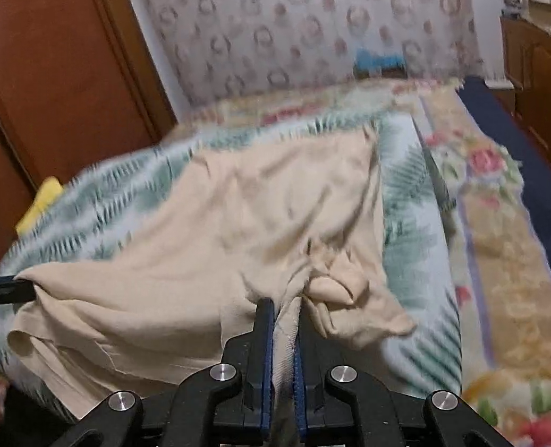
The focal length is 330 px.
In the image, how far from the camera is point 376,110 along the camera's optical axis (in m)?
1.163

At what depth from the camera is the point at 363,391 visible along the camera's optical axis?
0.237 feet

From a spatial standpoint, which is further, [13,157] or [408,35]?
[408,35]

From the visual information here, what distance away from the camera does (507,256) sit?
0.497m

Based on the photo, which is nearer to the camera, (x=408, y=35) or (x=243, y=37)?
(x=408, y=35)

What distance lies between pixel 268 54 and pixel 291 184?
2096mm

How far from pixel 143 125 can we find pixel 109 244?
50.51 inches

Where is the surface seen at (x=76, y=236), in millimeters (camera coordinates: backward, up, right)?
(-430, -19, -301)

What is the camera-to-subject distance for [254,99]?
5.340 feet

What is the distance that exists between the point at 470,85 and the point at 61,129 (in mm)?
1696

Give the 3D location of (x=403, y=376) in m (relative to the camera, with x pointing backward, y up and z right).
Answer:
(-0.171, -0.092, 0.077)

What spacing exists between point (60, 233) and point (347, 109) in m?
1.116

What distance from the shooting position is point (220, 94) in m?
2.345

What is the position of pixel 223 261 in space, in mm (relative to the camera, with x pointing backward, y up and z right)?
(-261, -31, -42)

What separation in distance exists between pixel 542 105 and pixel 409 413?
195.7 centimetres

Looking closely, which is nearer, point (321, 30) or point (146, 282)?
point (146, 282)

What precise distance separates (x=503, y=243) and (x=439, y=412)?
613mm

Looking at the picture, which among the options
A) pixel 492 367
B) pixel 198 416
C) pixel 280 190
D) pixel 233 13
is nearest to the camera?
pixel 198 416

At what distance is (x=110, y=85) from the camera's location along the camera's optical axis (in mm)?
1257

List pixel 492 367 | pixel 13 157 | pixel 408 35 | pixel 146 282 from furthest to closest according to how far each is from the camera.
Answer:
pixel 408 35 → pixel 13 157 → pixel 492 367 → pixel 146 282

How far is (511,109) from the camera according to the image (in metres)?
1.655

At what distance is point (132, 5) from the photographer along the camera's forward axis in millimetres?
1887

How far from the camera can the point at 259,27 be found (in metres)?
1.946
